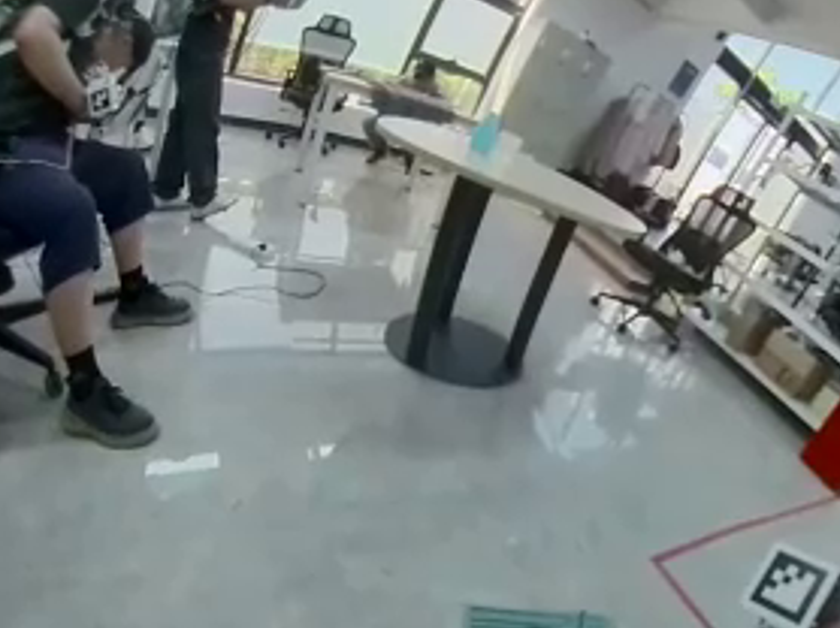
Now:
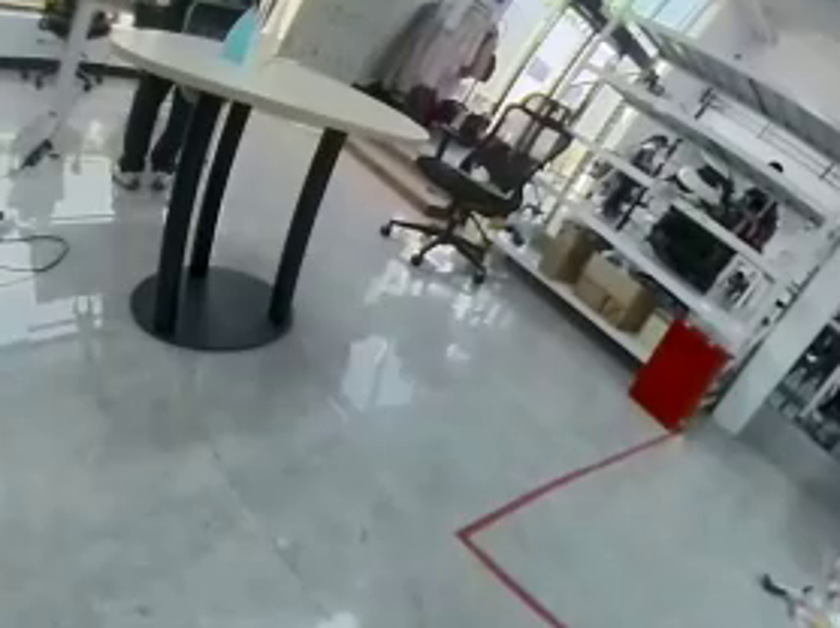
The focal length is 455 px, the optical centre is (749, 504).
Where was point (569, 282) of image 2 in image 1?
[751, 354]
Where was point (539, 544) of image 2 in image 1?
[718, 577]
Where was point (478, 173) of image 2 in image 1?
[675, 255]
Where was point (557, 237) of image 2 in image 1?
[741, 313]
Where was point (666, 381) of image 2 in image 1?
[834, 449]
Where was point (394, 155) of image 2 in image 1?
[604, 240]
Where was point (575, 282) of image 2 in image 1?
[757, 354]
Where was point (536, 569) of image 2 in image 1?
[713, 597]
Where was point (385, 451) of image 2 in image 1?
[598, 483]
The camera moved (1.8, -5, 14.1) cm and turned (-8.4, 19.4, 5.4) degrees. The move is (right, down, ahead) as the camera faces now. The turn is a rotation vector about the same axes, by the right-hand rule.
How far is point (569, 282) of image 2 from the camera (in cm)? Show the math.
In image 1: (751, 354)
Lens distortion: too large to triangulate
Depth: about 229.4 cm
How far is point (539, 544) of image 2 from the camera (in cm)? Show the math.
In image 1: (718, 577)
Lens distortion: too large to triangulate
Depth: about 111.5 cm
